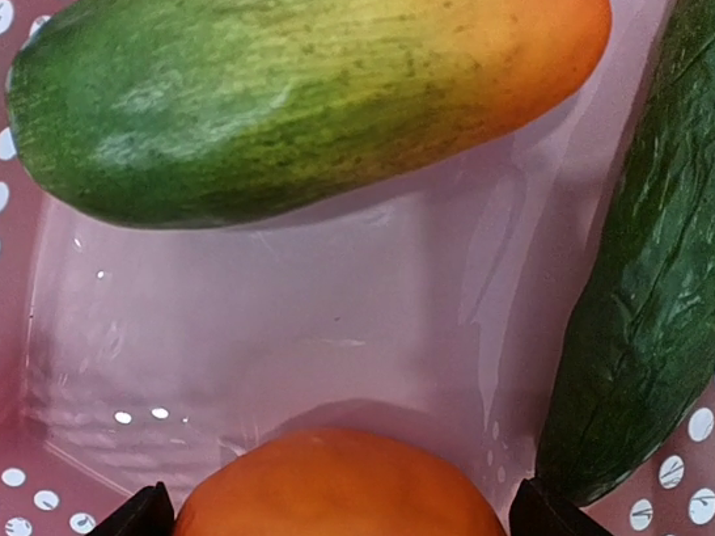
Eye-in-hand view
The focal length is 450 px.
Q1. How far off is the green-orange mango at 309,76 from whoever took this picture?
[a] 0.386 m
[b] 0.103 m
[c] 0.053 m
[d] 0.200 m
A1. c

Q2. Please identify which of pixel 183,389 and the orange at 341,522 is nearest the camera.
[a] the orange at 341,522
[b] pixel 183,389
A2. a

Q3. the depth at pixel 151,397?
[a] 0.230 m
[b] 0.455 m
[c] 0.059 m
[d] 0.117 m
A3. d

Q4. Which is the more faraway one, pixel 614,509 or the dark cucumber at 661,260?
[a] the dark cucumber at 661,260
[b] pixel 614,509
A4. b

Q5. Which one is deeper in the image, pixel 117,378 or pixel 570,421?
[a] pixel 570,421
[b] pixel 117,378
A5. b

Q6. Distance, the green-orange mango at 309,76 to the orange at 341,522?
[a] 0.045 m
[b] 0.068 m
[c] 0.102 m
A6. b

Q7. How far does pixel 60,395 lie from the point of view of this shot?
[a] 0.119 m
[b] 0.230 m
A7. a

Q8. What depth would a depth sensor at the camera report for pixel 55,279?
[a] 0.052 m
[b] 0.113 m
A8. b

